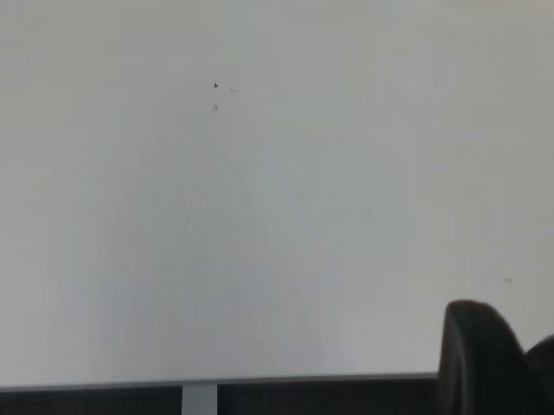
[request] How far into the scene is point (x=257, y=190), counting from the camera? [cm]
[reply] 53 cm
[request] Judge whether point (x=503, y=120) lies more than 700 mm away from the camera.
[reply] no
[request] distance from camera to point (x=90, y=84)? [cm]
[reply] 57 cm
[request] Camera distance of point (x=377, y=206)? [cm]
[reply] 52 cm
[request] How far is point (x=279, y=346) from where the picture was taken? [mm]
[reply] 479 mm
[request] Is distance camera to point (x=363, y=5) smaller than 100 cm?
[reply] yes
